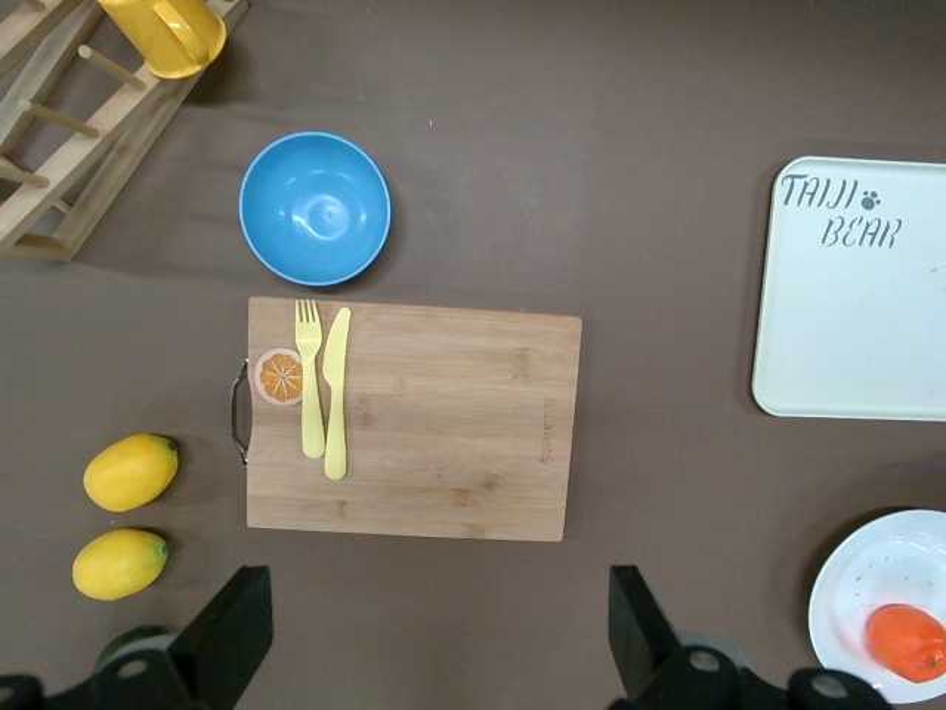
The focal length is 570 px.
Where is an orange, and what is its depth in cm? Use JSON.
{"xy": [281, 363], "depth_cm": 56.7}
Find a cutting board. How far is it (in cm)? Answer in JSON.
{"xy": [458, 392], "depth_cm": 58.1}
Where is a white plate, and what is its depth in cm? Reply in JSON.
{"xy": [892, 562], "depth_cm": 63.8}
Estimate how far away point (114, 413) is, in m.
0.58
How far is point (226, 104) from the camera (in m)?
0.55
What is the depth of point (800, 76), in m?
0.57
